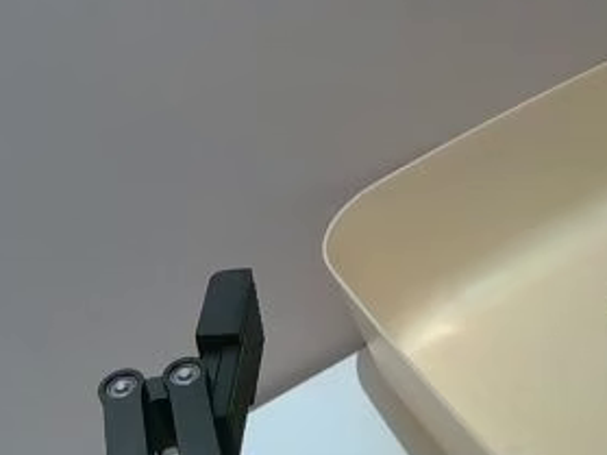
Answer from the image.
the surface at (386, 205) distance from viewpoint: 404 mm
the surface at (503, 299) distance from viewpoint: 423 mm
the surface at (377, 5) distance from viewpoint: 379 mm
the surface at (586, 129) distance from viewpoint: 435 mm
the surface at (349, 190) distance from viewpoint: 409 mm
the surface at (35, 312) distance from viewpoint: 373 mm
